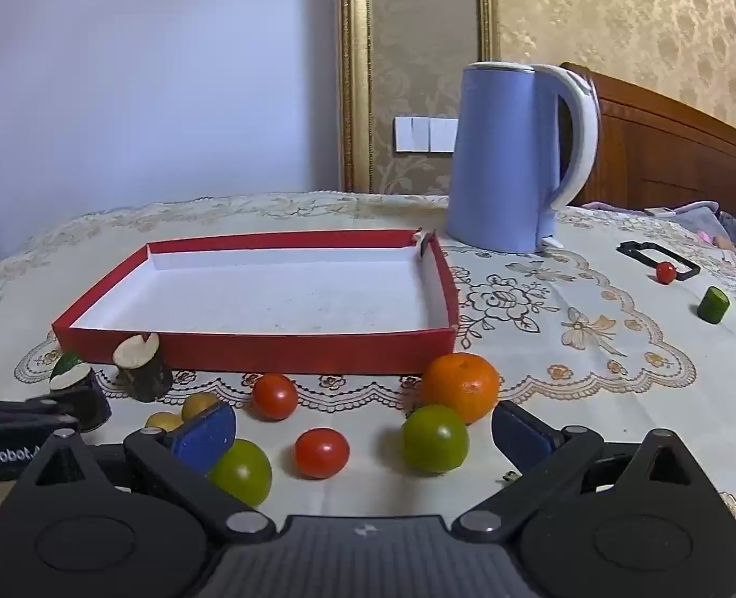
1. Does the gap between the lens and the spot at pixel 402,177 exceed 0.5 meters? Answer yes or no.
yes
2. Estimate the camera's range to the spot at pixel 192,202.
The depth of the spot at pixel 192,202 is 0.717 meters.
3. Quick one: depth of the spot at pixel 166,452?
The depth at the spot at pixel 166,452 is 0.076 meters.
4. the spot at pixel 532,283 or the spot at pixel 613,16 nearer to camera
Comparing the spot at pixel 532,283 and the spot at pixel 613,16, the smaller distance from the camera belongs to the spot at pixel 532,283.
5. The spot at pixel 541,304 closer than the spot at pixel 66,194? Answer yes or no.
yes
